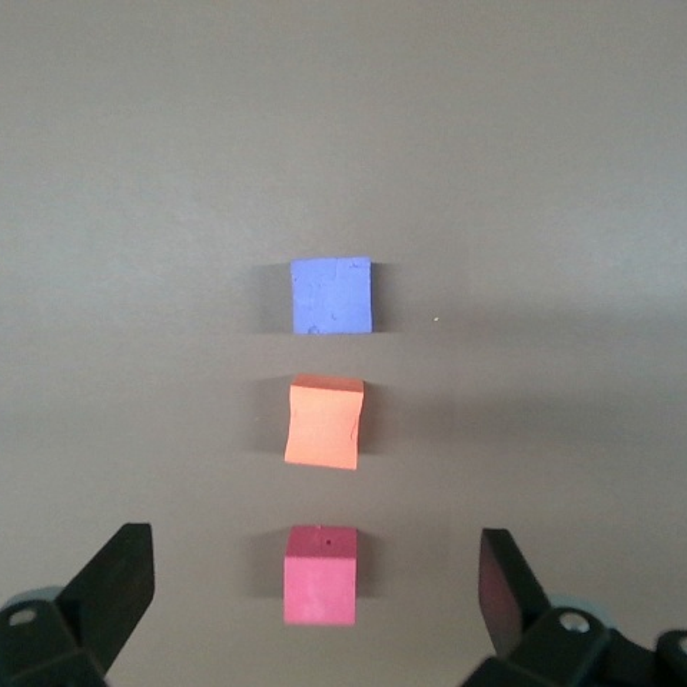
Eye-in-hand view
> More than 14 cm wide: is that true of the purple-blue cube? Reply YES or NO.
NO.
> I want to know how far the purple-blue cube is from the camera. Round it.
43 cm.
